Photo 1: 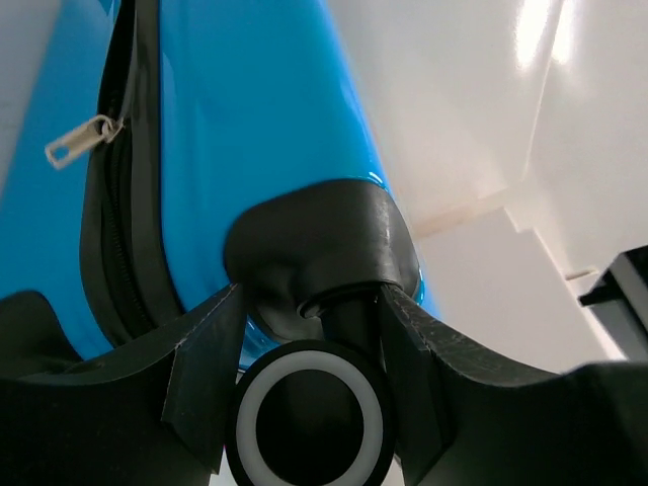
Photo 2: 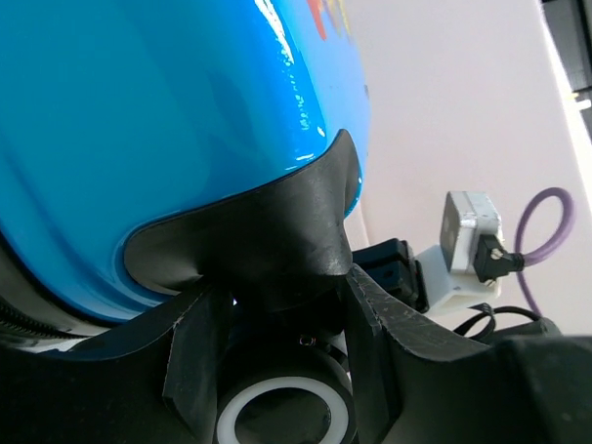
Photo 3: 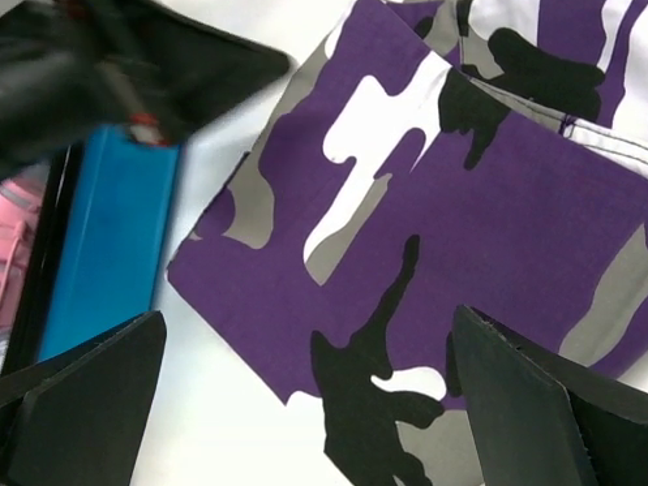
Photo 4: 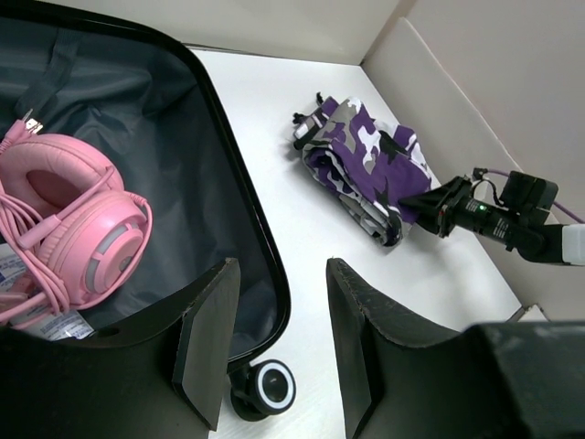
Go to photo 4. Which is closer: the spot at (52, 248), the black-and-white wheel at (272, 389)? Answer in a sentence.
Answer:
Weighing the spot at (52, 248) against the black-and-white wheel at (272, 389) for camera distance, the nearer is the spot at (52, 248).
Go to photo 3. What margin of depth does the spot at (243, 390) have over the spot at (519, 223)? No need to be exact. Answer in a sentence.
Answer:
The range offset of the spot at (243, 390) beyond the spot at (519, 223) is 5 inches.
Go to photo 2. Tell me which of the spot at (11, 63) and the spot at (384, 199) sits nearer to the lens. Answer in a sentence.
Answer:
Checking the spot at (11, 63) against the spot at (384, 199), the one with less depth is the spot at (11, 63).
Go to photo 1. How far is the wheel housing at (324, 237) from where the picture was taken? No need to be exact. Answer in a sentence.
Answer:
From where the picture was taken, the wheel housing at (324, 237) is about 6 inches away.
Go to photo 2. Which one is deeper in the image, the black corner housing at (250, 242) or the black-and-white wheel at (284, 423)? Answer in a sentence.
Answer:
Of the pair the black-and-white wheel at (284, 423) and the black corner housing at (250, 242), the one farther out is the black-and-white wheel.
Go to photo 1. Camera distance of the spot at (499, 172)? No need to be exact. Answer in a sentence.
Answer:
The z-distance from the camera to the spot at (499, 172) is 35 inches.
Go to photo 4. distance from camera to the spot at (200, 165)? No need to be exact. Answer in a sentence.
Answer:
From where the picture was taken, the spot at (200, 165) is about 18 inches away.
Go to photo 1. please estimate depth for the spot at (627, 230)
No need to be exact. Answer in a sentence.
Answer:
The range from the camera to the spot at (627, 230) is 50 inches.
